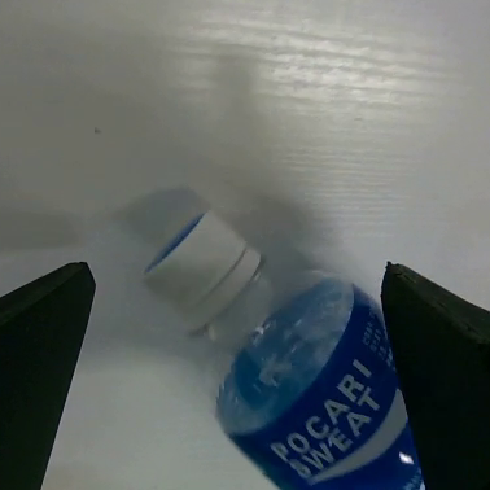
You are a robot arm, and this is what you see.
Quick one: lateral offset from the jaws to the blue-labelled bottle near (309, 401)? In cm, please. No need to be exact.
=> right by 2
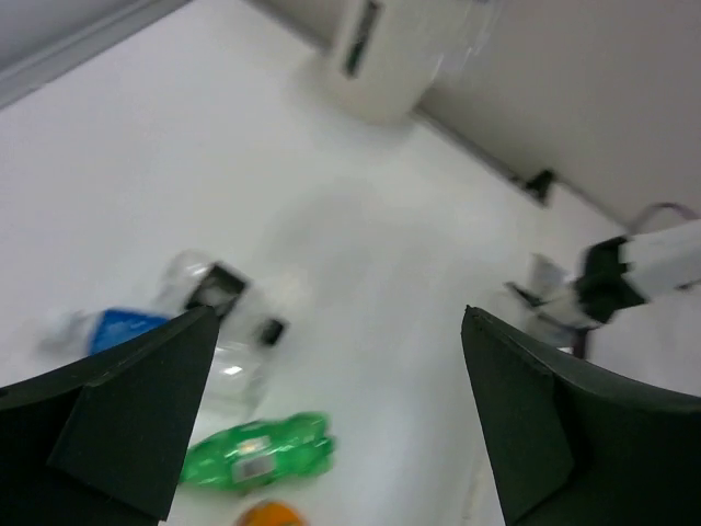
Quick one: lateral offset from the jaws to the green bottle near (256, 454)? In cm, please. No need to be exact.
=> left by 8
